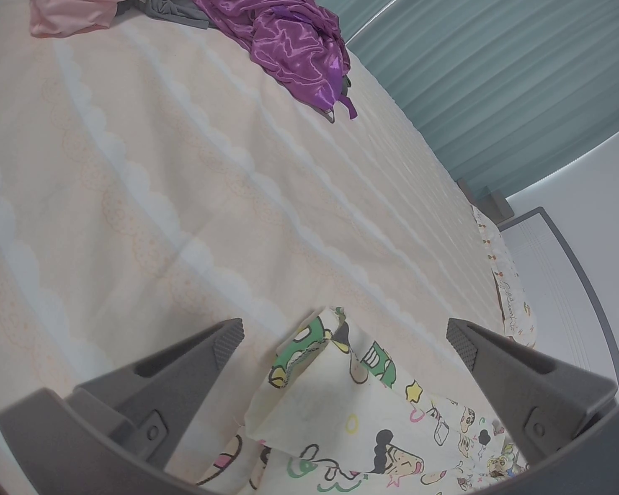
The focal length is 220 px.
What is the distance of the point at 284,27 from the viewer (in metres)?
0.207

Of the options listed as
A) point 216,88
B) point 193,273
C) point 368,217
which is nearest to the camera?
point 193,273

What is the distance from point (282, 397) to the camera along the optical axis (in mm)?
93

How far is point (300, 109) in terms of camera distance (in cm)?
25.2

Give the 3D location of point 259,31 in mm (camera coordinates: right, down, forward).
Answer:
(-80, -277, 201)

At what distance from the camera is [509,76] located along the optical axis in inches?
27.61

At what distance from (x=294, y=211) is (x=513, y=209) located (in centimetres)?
177.9

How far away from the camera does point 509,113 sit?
855 mm

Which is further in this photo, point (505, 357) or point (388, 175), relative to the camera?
point (388, 175)

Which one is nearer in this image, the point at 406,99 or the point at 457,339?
the point at 457,339

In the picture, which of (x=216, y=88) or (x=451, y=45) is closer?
(x=216, y=88)

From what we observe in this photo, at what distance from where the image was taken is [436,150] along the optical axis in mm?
1257

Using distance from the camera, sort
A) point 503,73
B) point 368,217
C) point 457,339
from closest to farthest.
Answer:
point 457,339 → point 368,217 → point 503,73

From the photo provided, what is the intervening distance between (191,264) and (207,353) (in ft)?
0.187

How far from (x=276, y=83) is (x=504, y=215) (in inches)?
65.69

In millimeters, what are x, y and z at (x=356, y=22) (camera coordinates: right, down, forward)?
(224, -1320, 847)

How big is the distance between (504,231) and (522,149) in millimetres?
625

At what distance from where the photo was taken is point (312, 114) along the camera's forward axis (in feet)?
0.874

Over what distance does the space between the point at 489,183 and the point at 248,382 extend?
1.883 metres

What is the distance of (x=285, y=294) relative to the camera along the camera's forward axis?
146 millimetres

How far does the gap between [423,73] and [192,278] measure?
152.9 cm

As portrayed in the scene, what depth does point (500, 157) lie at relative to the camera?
1087mm

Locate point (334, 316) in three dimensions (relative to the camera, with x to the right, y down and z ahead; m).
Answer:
(0.015, 0.044, 0.135)
